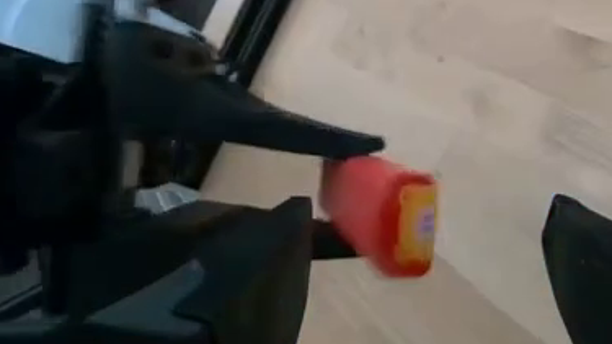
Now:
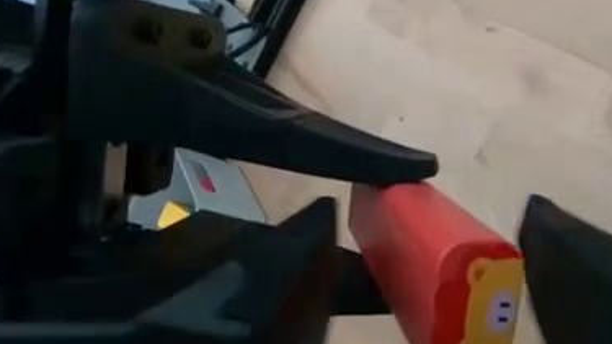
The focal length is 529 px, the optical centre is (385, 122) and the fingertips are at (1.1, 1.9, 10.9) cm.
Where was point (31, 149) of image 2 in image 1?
[78, 137]
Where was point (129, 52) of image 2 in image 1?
[151, 65]
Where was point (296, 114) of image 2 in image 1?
[277, 111]
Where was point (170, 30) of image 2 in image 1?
[178, 51]
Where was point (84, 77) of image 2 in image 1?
[117, 83]
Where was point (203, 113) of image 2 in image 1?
[207, 110]
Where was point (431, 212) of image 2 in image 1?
[376, 167]
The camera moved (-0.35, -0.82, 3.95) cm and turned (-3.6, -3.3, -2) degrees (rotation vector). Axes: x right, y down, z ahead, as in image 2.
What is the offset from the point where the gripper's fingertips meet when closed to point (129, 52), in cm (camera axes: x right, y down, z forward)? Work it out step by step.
Match in image 1: (151, 65)
Lens distortion: small
With the camera's turn undone = (151, 65) rotated by (3.6, 3.3, 2) degrees = (187, 25)
Parallax in x = 187 - 129 = 58 px
Pixels from centre = 187 - 385 = -198 px
Depth = (focal length × move right - pixels from centre × move ahead) / parallax = (529 × (-0.35) - (-198) × 3.95) / 58 = (-185.15 - (-782.1)) / 58 = 596.95 / 58 = 10.3 cm
Right of the camera = (x - centre x) × depth / focal length = (129 - 385) × 10.3 / 529 = -5.0 cm
Down from the camera = (y - centre y) × depth / focal length = (52 - 122) × 10.3 / 529 = -1.4 cm
From the fingertips = (right, down, depth) - fingertips = (-5.0, -1.4, 10.3) - (1.1, 1.9, 10.9) = (-6.1, -3.3, -0.6) cm
Would closing now pinch that exact spot? no
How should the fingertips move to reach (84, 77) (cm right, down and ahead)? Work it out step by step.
Match in image 1: (117, 83)
Lens distortion: small
With the camera's turn undone = (117, 83) rotated by (3.6, 3.3, 2) degrees = (155, 42)
Parallax in x = 155 - 84 = 71 px
Pixels from centre = 155 - 385 = -230 px
Depth = (focal length × move right - pixels from centre × move ahead) / parallax = (529 × (-0.35) - (-230) × 3.95) / 71 = (-185.15 - (-908.5)) / 71 = 723.35 / 71 = 10.2 cm
Right of the camera = (x - centre x) × depth / focal length = (84 - 385) × 10.2 / 529 = -5.8 cm
Down from the camera = (y - centre y) × depth / focal length = (77 - 122) × 10.2 / 529 = -0.9 cm
From the fingertips = (right, down, depth) - fingertips = (-5.8, -0.9, 10.2) - (1.1, 1.9, 10.9) = (-6.9, -2.8, -0.7) cm
Would closing now pinch that exact spot? no
